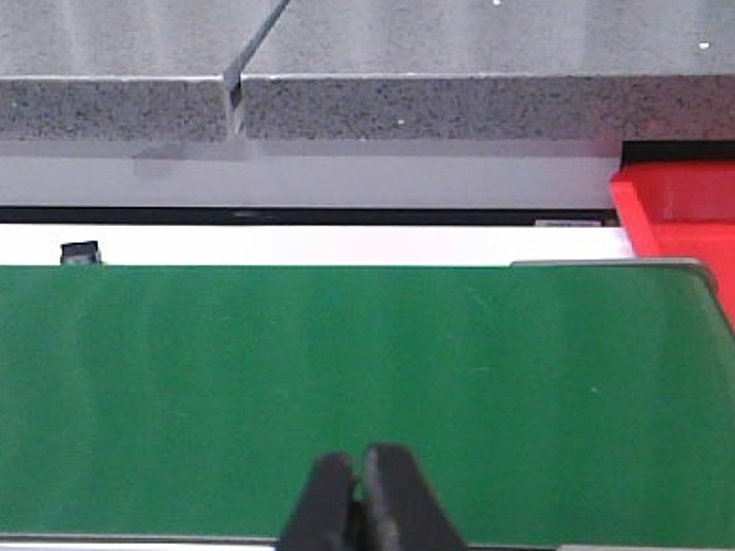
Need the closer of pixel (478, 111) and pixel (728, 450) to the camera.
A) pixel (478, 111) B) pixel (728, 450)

B)

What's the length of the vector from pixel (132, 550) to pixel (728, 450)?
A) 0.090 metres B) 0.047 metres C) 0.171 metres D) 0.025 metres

C)

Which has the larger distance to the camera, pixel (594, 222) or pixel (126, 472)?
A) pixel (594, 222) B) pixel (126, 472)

A)

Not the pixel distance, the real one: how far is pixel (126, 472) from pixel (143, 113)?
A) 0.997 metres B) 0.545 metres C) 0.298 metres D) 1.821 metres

C)

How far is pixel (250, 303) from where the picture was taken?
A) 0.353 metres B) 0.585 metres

A)

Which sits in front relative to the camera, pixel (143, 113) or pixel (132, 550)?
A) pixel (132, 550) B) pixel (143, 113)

A)

